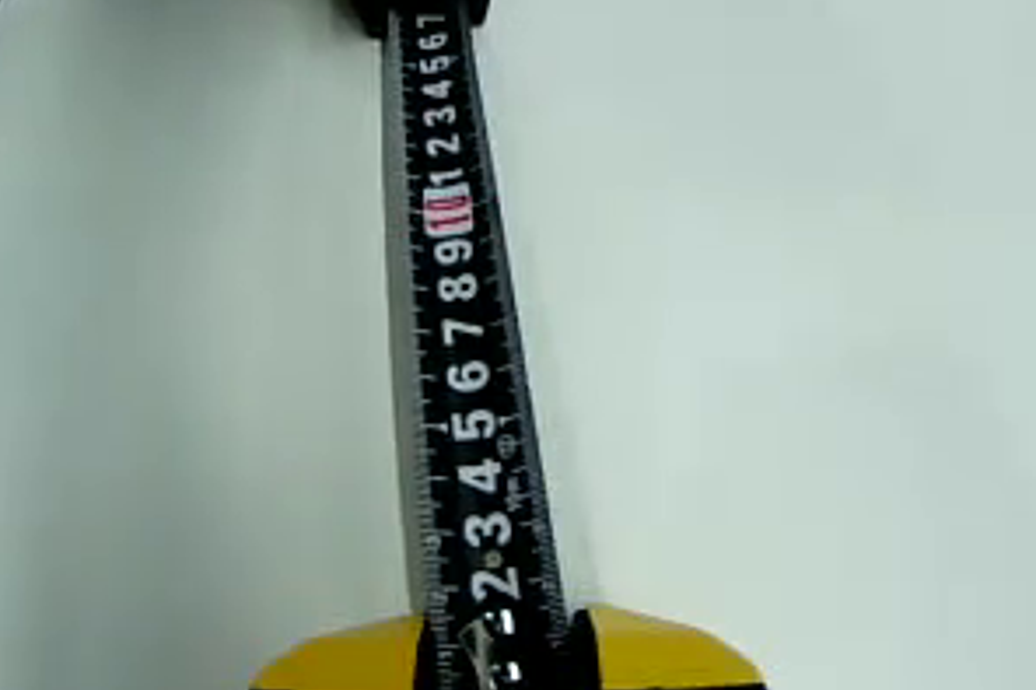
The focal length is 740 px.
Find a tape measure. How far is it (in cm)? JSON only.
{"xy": [495, 611], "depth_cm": 11.7}
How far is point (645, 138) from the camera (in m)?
0.187
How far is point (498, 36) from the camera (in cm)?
21.1
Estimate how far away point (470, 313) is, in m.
0.150
